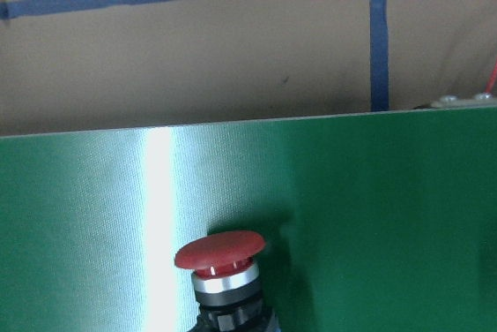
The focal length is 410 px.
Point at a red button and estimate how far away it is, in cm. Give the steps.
Position in the image: (216, 255)
Opposite edges: (174, 263), (263, 246)
Apparent span = √((263 - 174)² + (263 - 246)²) = 91 px
Physical span ≈ 3.7 cm
Distance from the camera = focal length · physical span / apparent span = 410 · 3.7 / 91 = 16.7 cm
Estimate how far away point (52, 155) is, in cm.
19.8
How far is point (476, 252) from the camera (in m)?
0.182
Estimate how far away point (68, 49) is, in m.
0.259
